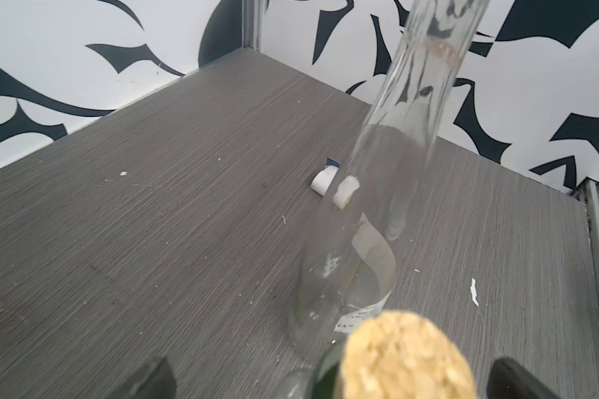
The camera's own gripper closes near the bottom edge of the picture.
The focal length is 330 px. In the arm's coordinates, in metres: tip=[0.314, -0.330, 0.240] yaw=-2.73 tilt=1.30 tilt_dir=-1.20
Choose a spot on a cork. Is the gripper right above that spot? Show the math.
Cork: pixel (407, 387)
Spot straight below the gripper: below the image
Gap right in the image ~ 0.005 m
Gap up in the image ~ -0.018 m (measured parallel to the ground, though from here the point appears above the landing spot)
Image right, in the arm's axes = (cos(yaw), sin(yaw)) = (cos(-2.73), sin(-2.73)) = (-0.916, -0.400)
Image up, in the arm's axes = (-sin(yaw), cos(yaw)) = (0.400, -0.916)
Move = gap right * image right + gap up * image up = 0.005 * (-0.916, -0.400) + (-0.018) * (0.400, -0.916) = (-0.012, 0.014) m
Target = tip + move = (0.314, -0.330) + (-0.012, 0.014) = (0.302, -0.316) m
Distance to move = sqrt((-0.012)**2 + 0.014**2) = 0.018 m
Lined up (within 0.02 m)? 0.018 < 0.02, so yes
